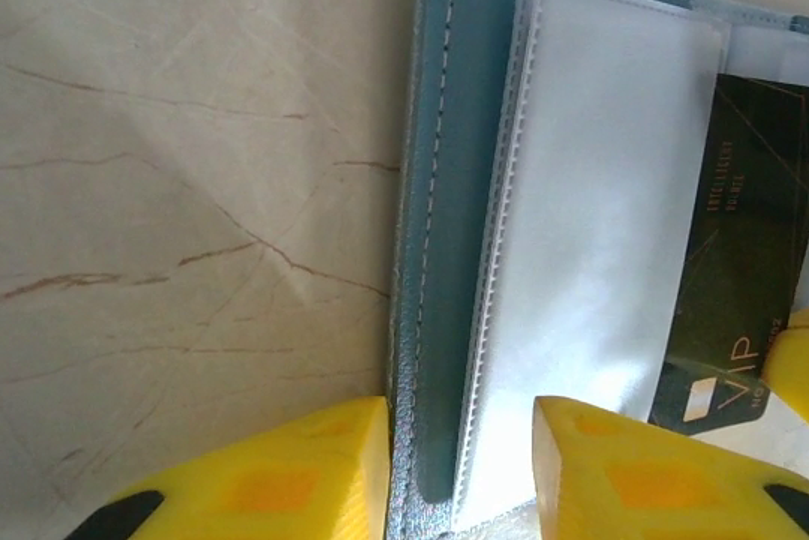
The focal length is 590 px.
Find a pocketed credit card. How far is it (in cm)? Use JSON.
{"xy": [772, 132], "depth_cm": 12.6}
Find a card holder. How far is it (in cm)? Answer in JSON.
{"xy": [608, 92], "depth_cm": 9.7}
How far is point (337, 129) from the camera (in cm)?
8.1
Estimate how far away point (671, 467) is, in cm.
6.9
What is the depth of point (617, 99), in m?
0.10
